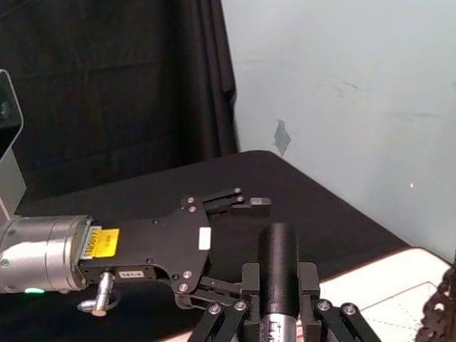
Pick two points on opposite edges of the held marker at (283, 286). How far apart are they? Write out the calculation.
Actual span ≈ 1.5 cm
Edges: (260, 287), (299, 286)
Apparent span = sqrt((299 - 260)^2 + (287 - 286)^2) = 39 px
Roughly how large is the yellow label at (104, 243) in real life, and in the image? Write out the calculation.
Actual span ≈ 2.2 cm
Edges: (88, 243), (117, 243)
Apparent span = 117 - 88 = 29 px
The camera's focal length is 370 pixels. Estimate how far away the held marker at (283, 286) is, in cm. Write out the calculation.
Depth = focal length * actual span / apparent span = 370 * 1.5 / 39 = 14.2 cm
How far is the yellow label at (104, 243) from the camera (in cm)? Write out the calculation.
Depth = focal length * actual span / apparent span = 370 * 2.2 / 29 = 28.1 cm
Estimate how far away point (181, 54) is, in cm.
90.4
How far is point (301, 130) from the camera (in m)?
0.660
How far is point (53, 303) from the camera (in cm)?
41.5
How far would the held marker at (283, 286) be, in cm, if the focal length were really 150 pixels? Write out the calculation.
Depth = focal length * actual span / apparent span = 150 * 1.5 / 39 = 5.8 cm
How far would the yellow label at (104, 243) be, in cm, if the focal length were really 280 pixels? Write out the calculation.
Depth = focal length * actual span / apparent span = 280 * 2.2 / 29 = 21.2 cm
